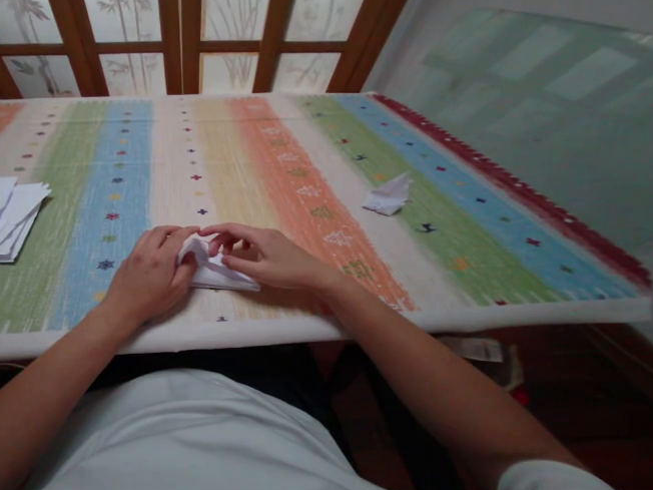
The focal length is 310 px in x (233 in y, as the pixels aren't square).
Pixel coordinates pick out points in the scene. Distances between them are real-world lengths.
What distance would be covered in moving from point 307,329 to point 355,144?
0.567m

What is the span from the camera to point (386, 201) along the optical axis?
581 millimetres

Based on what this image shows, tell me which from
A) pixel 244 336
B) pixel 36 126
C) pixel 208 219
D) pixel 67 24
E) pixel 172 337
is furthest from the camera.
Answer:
pixel 67 24

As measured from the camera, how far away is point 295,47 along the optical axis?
194.7cm

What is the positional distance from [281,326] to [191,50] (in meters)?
2.295

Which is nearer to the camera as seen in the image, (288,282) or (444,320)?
(288,282)

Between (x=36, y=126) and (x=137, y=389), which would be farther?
(x=36, y=126)

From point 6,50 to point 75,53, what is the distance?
0.419 m

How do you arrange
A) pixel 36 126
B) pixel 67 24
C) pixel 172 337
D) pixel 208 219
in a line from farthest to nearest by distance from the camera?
pixel 67 24 → pixel 36 126 → pixel 208 219 → pixel 172 337

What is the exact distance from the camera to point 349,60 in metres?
2.149

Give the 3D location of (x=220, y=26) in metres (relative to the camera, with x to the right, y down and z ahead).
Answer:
(-0.560, -1.706, 1.670)

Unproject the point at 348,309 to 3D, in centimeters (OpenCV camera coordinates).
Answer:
(1.9, 9.0, 37.2)

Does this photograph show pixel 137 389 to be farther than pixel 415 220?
No

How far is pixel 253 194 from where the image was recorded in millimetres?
545

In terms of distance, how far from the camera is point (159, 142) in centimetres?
58.7

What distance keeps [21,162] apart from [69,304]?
43.4 cm

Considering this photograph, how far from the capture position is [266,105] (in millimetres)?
827

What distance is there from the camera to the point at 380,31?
6.647ft

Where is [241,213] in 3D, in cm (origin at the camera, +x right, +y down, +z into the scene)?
(-13.1, -6.9, 50.4)

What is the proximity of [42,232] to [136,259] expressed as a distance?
22.0 cm

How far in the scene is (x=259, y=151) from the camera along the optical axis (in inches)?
25.60

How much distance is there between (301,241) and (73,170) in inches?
17.88

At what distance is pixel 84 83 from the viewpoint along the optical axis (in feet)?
5.081
